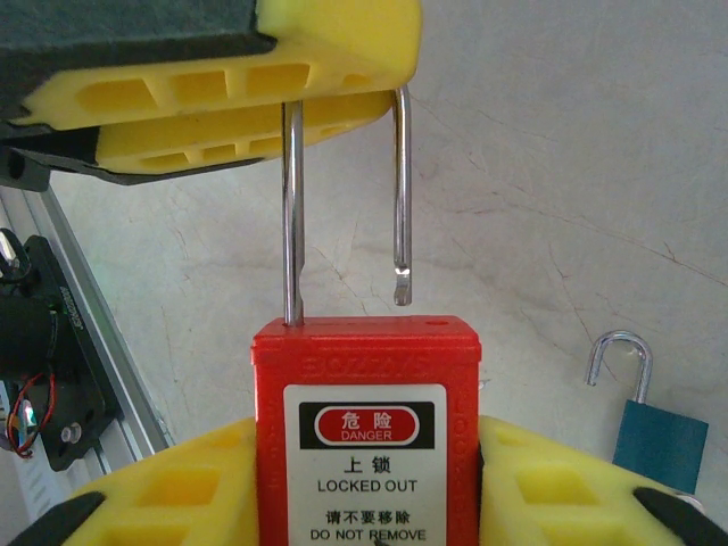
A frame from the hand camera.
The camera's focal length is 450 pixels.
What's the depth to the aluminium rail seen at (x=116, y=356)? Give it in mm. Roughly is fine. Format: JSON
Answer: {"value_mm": 316}
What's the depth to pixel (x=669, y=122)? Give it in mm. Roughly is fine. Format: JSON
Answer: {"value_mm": 180}
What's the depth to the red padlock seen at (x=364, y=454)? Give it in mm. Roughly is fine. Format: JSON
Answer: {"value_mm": 75}
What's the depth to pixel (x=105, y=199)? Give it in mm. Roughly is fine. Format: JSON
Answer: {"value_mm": 361}
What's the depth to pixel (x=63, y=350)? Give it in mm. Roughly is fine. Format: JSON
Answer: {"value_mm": 330}
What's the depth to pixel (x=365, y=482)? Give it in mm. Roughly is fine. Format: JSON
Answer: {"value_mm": 75}
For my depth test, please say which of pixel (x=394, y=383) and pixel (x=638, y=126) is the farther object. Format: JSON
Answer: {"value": "pixel (x=638, y=126)"}
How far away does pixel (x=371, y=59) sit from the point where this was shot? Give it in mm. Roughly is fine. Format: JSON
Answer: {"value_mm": 64}
